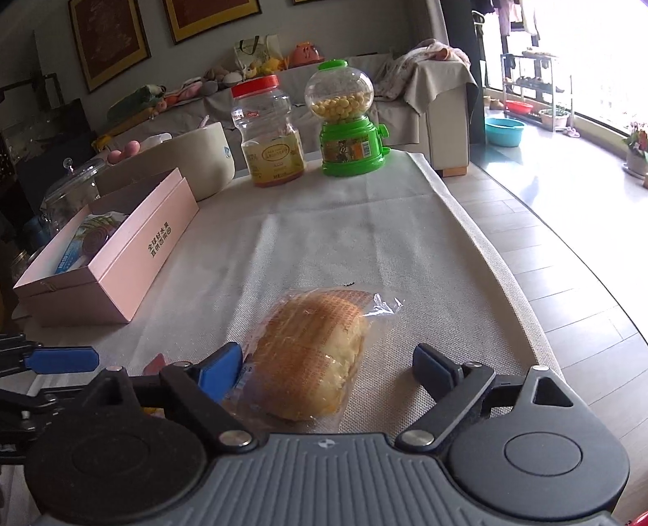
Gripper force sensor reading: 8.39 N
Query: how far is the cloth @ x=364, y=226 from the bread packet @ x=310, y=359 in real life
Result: Close to 0.18 m.
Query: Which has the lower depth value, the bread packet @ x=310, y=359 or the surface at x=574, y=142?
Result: The bread packet @ x=310, y=359 is closer.
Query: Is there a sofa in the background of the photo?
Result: Yes, there is a sofa in the background.
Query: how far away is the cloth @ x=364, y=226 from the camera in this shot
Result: Roughly 0.27 m.
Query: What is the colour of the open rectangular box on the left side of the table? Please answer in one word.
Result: Pink
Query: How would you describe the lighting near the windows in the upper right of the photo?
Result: Very bright and overexposed
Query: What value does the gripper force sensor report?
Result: The gripper force sensor reports 8.39 N.
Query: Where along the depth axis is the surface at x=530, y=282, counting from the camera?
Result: It's roughly 0.84 m from the lens.
